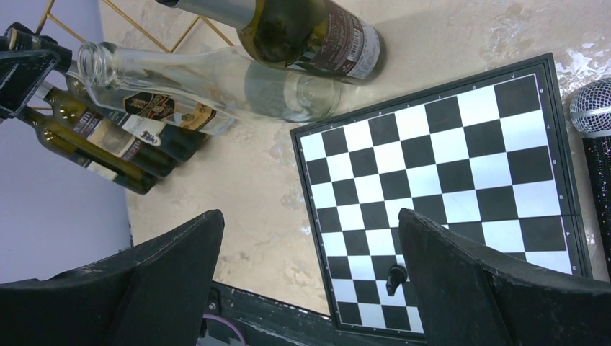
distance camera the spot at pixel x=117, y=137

Around 542 millimetres

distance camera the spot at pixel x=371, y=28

Around 344 millimetres

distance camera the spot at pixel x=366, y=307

Around 443 millimetres

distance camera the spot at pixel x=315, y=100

Around 399 millimetres

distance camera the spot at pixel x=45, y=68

Around 343 millimetres

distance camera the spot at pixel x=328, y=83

Around 410 millimetres

